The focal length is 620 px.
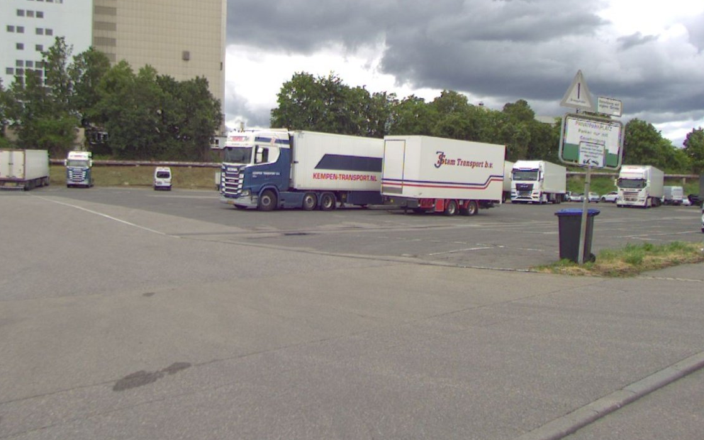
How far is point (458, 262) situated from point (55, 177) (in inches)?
2870

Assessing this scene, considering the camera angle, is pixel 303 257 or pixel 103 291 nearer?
pixel 103 291

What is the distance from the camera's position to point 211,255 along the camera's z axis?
449 inches

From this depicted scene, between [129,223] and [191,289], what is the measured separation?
1238 centimetres

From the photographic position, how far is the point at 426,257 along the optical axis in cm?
1235

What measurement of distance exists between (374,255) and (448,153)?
2217cm

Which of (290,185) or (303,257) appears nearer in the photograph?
(303,257)

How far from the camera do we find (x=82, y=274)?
8651 millimetres

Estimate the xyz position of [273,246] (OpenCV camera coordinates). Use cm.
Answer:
(-171, 56, 1355)

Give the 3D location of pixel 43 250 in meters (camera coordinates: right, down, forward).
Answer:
(-6.00, 0.58, 11.60)

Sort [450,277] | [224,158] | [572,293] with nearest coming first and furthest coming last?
[572,293] → [450,277] → [224,158]

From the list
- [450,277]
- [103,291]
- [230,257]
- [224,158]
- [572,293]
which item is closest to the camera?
[103,291]

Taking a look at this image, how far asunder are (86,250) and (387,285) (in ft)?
20.8

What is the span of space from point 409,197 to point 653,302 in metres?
24.0

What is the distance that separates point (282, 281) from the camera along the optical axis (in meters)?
8.77

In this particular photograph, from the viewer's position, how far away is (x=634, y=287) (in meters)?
10.1

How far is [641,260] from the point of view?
12.6 metres

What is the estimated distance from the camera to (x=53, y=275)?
8.44m

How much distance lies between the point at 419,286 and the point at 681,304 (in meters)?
3.39

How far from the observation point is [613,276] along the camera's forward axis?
11007 mm

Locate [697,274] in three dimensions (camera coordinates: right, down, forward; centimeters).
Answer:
(601, 91, 1180)

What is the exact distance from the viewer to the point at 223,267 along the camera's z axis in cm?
979

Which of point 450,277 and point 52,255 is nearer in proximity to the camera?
point 450,277
